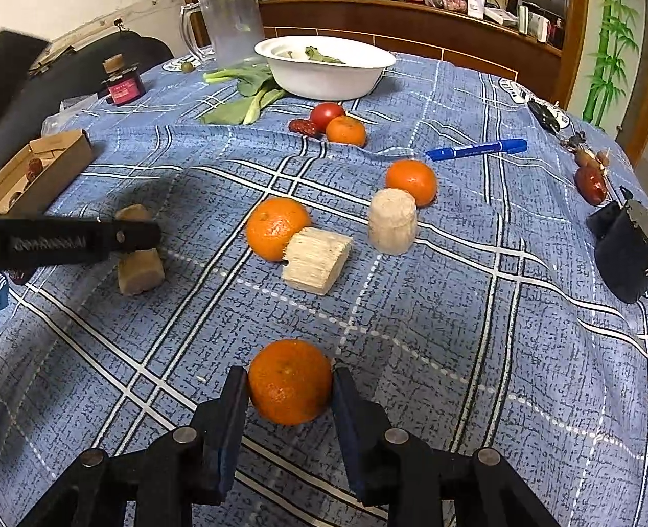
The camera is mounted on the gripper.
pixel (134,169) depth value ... 25.1cm
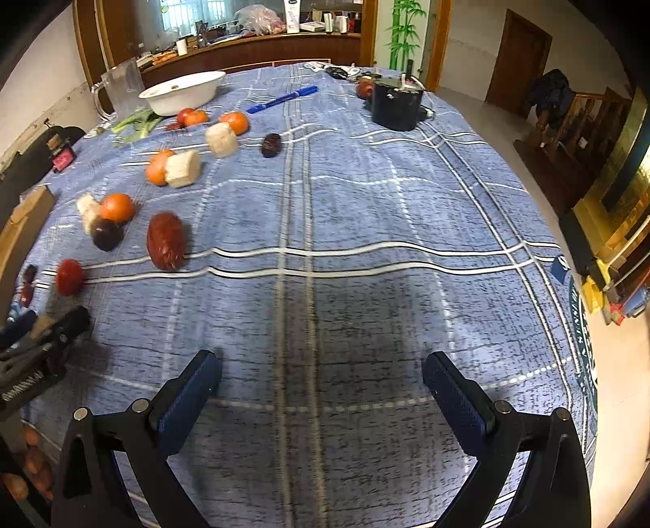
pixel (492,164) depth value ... 19.0cm
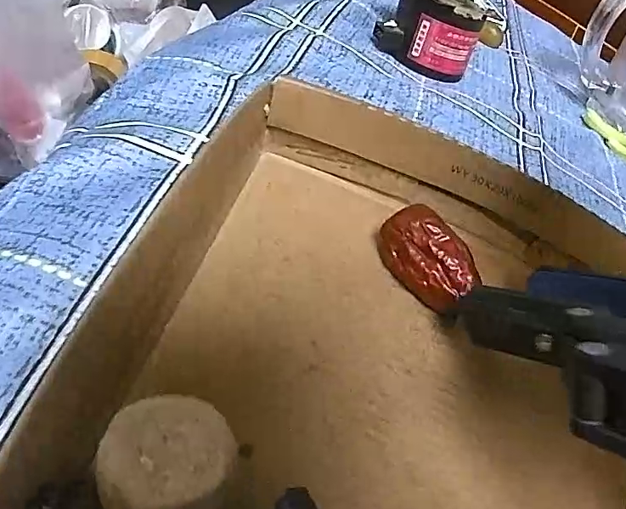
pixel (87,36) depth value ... 68.7cm
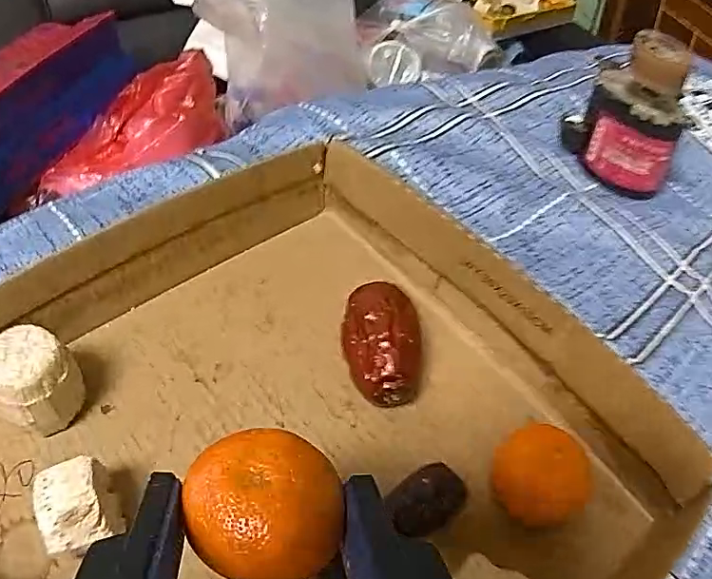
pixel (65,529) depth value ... 13.4cm
